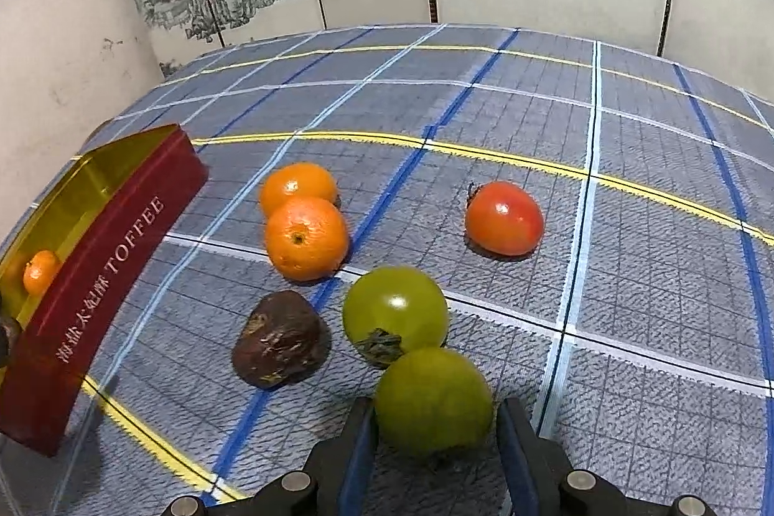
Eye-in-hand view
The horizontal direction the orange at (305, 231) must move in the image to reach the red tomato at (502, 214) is right.
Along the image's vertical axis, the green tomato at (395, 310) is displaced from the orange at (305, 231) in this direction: down.
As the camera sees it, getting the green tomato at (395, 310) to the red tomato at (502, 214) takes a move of 0.040 metres to the right, 0.039 metres up and 0.031 metres forward.
